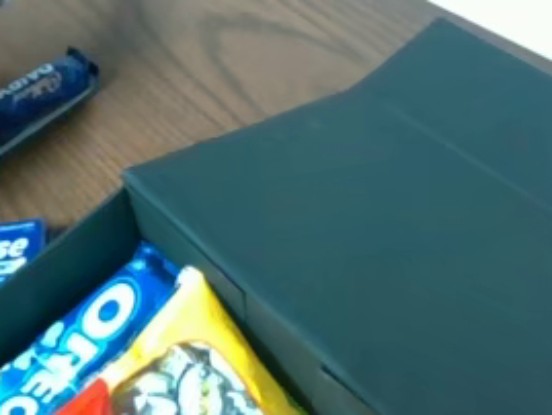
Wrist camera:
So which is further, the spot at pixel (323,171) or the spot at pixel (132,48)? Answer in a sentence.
The spot at pixel (132,48) sits farther back.
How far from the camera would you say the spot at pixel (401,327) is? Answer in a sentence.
The depth is 10.6 in.
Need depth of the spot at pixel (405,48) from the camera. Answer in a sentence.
It's roughly 17.4 in from the lens.
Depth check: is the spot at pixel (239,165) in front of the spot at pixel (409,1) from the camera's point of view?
yes
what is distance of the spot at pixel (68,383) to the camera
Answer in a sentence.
I'd estimate 11.1 in.
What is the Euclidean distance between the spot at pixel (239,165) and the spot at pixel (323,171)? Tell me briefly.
Best guess: 1.7 in.
